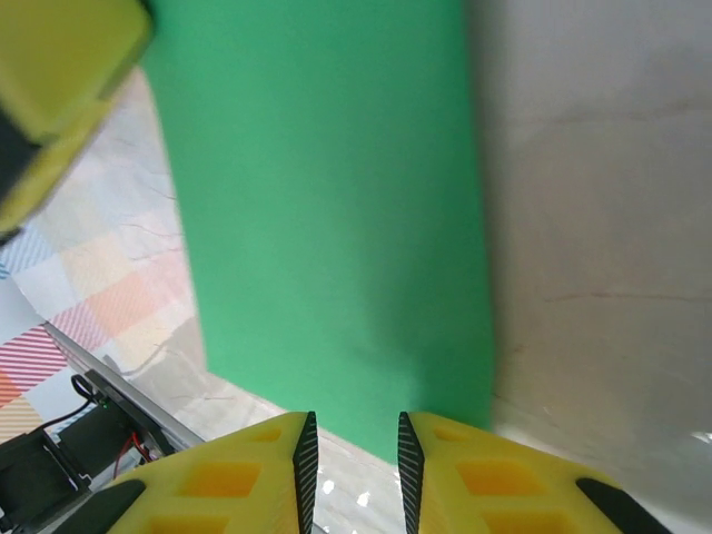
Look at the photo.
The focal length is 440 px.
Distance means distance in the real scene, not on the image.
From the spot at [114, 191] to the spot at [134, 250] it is 3.2 centimeters.
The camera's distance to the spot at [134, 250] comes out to 19.6 centimeters.
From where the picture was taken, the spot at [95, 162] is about 17.1 centimeters away.
